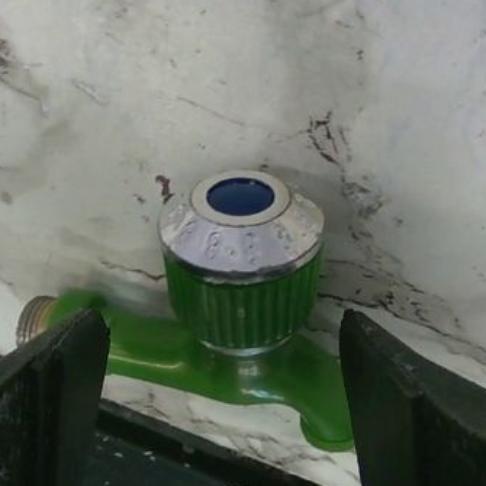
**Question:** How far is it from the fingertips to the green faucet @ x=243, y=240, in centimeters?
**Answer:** 3.7 cm

